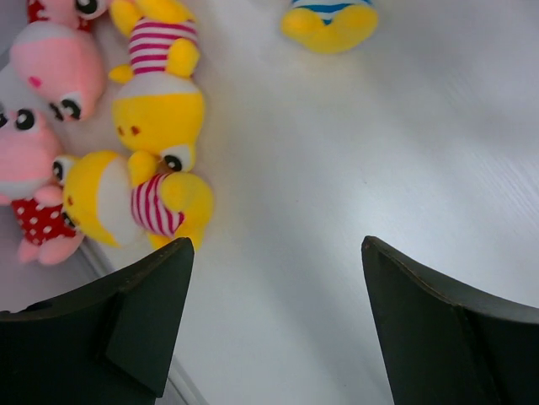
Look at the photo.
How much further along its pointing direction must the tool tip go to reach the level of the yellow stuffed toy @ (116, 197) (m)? 0.159 metres
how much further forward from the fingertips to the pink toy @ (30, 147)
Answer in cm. 21.7 centimetres
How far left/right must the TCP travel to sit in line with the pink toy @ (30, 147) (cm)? left: 29.4 centimetres
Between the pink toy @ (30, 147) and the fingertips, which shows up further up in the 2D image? the pink toy @ (30, 147)
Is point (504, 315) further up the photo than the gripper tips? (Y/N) N
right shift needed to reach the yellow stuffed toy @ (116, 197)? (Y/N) N
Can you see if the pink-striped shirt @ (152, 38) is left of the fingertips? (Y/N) Y
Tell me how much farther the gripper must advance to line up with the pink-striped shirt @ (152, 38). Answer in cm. 27.6 centimetres
